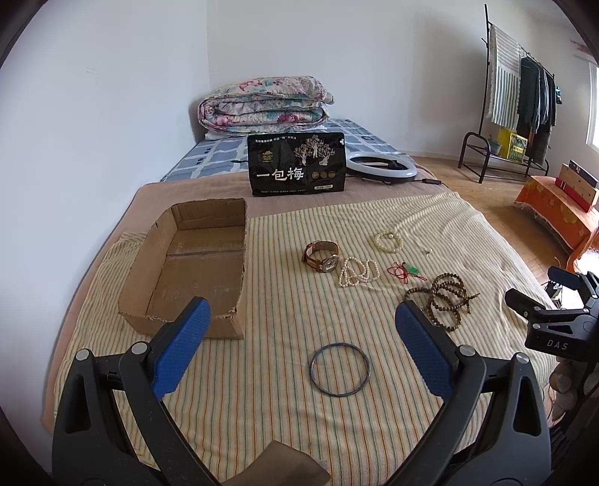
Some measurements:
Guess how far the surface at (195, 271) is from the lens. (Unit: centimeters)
about 35.0 centimeters
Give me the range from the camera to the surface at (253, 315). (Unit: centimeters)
about 29.9 centimeters
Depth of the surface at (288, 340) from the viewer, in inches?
about 10.5 inches
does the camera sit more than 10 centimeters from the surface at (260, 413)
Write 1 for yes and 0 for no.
1
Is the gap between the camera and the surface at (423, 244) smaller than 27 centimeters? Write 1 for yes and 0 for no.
0
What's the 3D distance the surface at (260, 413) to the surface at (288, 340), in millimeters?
about 101 millimeters
